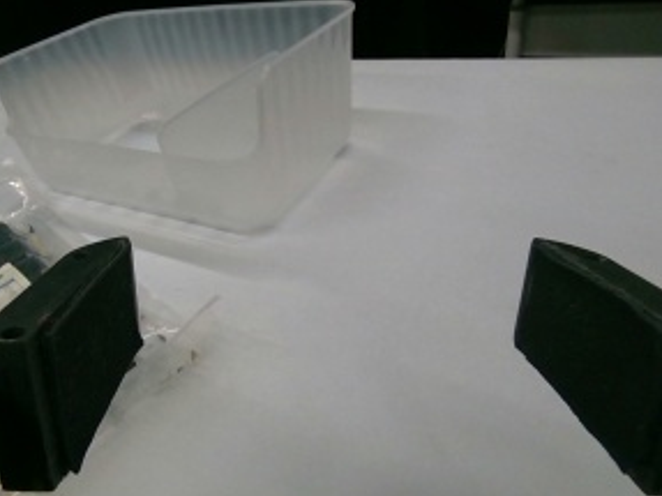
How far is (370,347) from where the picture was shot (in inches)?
8.54

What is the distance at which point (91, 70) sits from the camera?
15.63 inches

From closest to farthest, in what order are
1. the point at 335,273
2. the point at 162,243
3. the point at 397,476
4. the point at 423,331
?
the point at 397,476 < the point at 423,331 < the point at 335,273 < the point at 162,243

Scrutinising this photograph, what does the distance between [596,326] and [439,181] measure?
238mm

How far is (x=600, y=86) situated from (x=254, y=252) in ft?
0.969

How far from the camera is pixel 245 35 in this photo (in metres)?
0.361

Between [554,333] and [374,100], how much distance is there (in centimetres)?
35.5

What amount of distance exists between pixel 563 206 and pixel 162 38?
1.051ft

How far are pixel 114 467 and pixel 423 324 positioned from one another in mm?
138

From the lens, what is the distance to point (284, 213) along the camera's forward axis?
0.978ft

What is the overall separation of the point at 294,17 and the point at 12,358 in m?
0.326

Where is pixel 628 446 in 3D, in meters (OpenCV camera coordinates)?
(0.042, 0.028, 0.076)

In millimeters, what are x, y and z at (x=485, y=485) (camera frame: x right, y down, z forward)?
(50, 77, 168)

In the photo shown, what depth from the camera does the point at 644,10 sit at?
1380 millimetres

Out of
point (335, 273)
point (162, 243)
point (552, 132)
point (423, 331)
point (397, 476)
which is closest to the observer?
point (397, 476)

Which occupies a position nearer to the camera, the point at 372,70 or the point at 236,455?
the point at 236,455

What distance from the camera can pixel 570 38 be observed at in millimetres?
1510

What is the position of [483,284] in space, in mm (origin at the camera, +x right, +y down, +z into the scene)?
(70, 17, 239)

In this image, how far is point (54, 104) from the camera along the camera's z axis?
37.2cm

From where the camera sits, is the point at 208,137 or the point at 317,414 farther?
the point at 208,137

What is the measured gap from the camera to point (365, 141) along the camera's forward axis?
14.25 inches

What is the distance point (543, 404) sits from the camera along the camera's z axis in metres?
0.189

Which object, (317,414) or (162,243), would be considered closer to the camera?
(317,414)
